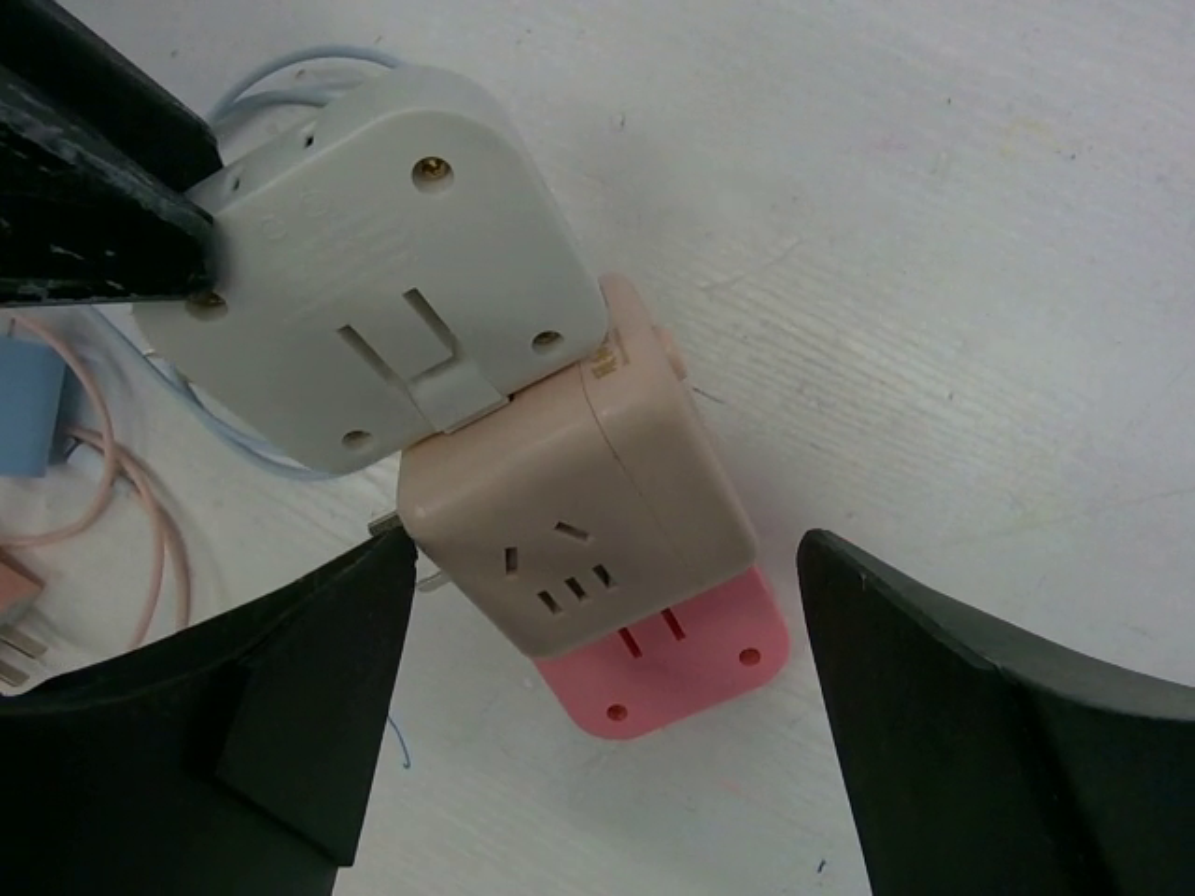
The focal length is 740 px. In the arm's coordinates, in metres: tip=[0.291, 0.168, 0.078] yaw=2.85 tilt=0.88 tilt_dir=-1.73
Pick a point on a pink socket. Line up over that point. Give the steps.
Pink socket: at (598, 523)
Going straight down, the gripper lands at: (605, 547)
Error right in the picture: about 0.000 m
Error up in the picture: about 0.006 m
Picture right, in the arm's axes = (cos(yaw), sin(yaw)) = (cos(2.85), sin(2.85)) = (-0.958, 0.287)
Picture up, in the arm's axes = (-sin(yaw), cos(yaw)) = (-0.287, -0.958)
Move = error right * picture right + error up * picture up = 0.000 * (-0.958, 0.287) + 0.006 * (-0.287, -0.958) = (-0.002, -0.006) m
Target = tip + move = (0.291, 0.168) + (-0.002, -0.006) = (0.289, 0.162) m
Length of the move = sqrt((-0.002)^2 + (-0.006)^2) = 0.006 m
Lined up before moving (within 0.02 m)? 0.006 < 0.02, so yes
